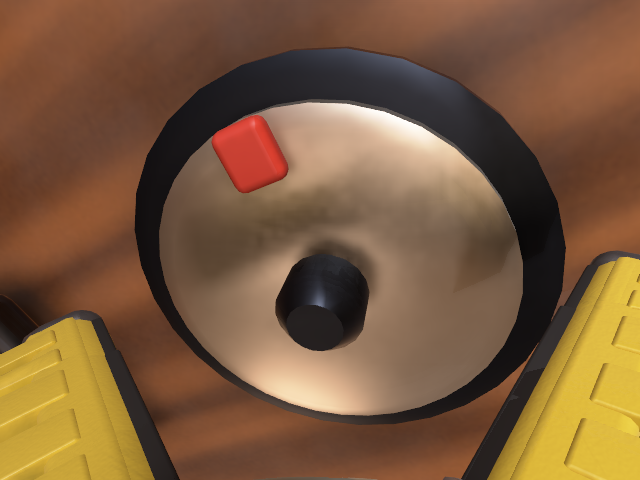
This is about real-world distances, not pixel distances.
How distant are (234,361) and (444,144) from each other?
0.338 ft

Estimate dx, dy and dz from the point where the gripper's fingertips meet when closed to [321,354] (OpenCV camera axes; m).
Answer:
(-0.004, 0.015, 0.038)

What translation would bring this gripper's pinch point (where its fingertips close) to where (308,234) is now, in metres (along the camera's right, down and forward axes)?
(-0.008, -0.025, 0.017)

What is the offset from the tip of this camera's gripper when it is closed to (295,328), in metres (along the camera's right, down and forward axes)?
(-0.011, 0.001, 0.011)

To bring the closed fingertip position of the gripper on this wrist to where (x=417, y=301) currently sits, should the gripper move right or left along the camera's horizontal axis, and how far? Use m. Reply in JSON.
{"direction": "right", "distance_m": 0.024}

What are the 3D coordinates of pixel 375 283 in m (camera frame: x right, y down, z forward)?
(0.016, 0.013, 0.136)

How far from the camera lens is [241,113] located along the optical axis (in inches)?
4.94

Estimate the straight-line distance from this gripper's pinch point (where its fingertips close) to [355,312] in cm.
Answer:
1.1

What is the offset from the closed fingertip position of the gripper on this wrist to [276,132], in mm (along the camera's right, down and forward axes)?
(-16, -51, 4)

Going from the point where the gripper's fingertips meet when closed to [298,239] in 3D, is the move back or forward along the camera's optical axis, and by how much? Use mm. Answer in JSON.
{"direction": "forward", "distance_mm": 18}

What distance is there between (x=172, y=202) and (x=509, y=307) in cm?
10.3

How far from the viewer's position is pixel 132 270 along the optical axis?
201 mm

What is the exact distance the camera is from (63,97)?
16.8 cm

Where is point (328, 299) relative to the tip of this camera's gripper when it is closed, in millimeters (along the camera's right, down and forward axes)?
(-2, -8, 6)

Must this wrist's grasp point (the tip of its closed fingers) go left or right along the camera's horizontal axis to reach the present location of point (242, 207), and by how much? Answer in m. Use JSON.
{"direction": "left", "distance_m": 0.027}

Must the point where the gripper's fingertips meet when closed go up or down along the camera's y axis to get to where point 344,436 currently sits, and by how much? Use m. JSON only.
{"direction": "down", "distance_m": 0.073}

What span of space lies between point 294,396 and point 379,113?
0.344 ft

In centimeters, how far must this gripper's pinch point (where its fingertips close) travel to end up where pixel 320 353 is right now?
4.1

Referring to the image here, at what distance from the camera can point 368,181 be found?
0.121 meters

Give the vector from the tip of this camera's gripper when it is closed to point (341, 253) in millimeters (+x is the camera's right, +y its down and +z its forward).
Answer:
(2, -19, 17)
